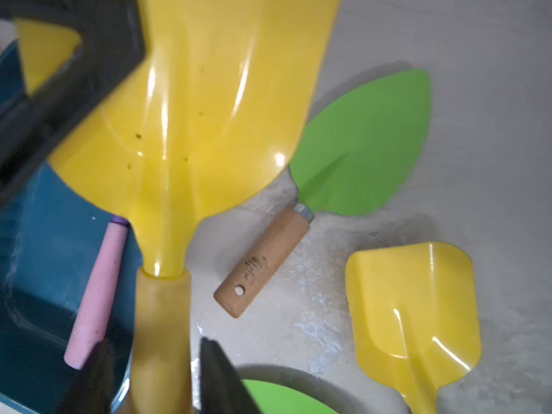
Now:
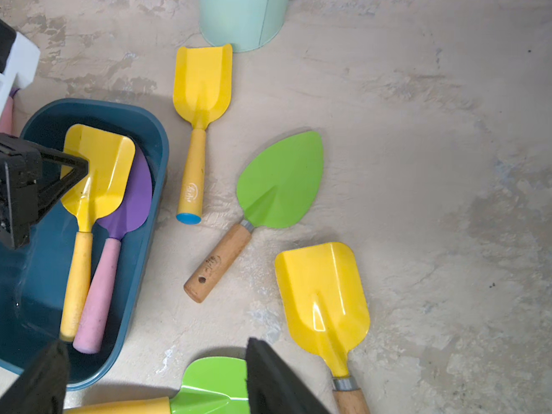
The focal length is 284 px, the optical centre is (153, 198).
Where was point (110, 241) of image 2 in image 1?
[113, 228]
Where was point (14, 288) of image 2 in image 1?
[3, 279]
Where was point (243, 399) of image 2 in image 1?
out of view
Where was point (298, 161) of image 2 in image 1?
[388, 117]
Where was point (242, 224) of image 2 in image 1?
[297, 210]
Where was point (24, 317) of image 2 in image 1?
[18, 314]
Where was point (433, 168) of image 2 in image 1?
out of view
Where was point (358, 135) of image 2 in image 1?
[487, 74]
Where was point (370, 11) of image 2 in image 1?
out of view
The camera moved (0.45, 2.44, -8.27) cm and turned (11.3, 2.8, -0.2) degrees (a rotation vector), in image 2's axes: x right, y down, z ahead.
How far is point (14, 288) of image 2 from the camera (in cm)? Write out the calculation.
In image 1: (3, 279)
Lens distortion: small, but non-square pixels can throw off triangulation
Depth ≈ 32.2 cm
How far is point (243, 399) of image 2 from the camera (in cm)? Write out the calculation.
In image 1: out of view, so can't triangulate
Depth ≈ 25.7 cm
